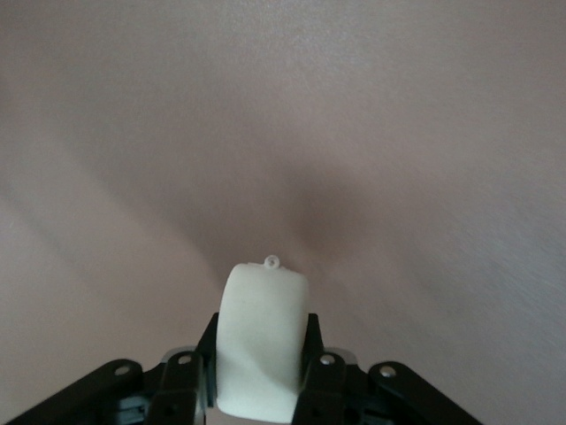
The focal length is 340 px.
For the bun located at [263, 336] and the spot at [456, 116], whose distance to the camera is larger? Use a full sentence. In terms of distance to the camera, between the bun located at [263, 336] and the spot at [456, 116] the larger belongs to the spot at [456, 116].
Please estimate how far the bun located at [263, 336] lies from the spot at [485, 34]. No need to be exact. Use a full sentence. The bun located at [263, 336] and the spot at [485, 34] sit about 6 in from each other.
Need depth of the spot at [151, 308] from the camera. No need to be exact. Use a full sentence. The camera sees the spot at [151, 308] at a depth of 9 in.
